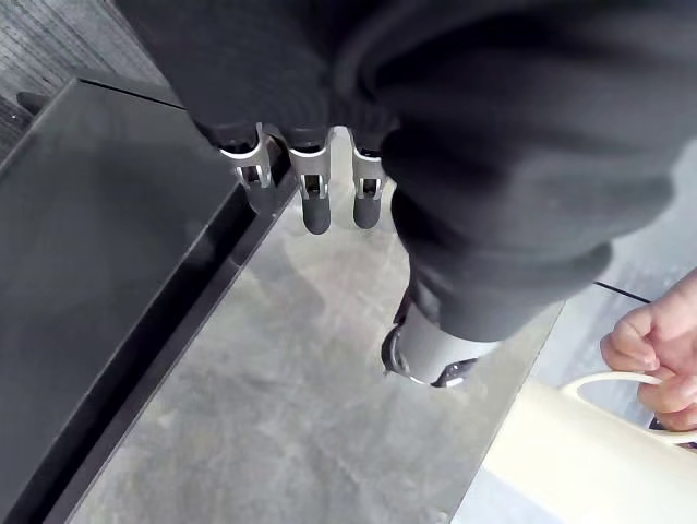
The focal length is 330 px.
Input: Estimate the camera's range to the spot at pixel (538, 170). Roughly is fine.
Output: Roughly 4 cm from the viewpoint.
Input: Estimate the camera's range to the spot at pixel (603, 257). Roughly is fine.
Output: Roughly 5 cm from the viewpoint.
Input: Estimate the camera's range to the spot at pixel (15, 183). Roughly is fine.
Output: Roughly 27 cm from the viewpoint.
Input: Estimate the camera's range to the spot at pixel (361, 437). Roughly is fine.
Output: Roughly 12 cm from the viewpoint.
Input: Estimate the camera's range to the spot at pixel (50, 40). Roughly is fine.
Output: Roughly 47 cm from the viewpoint.
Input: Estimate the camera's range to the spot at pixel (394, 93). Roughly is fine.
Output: Roughly 5 cm from the viewpoint.
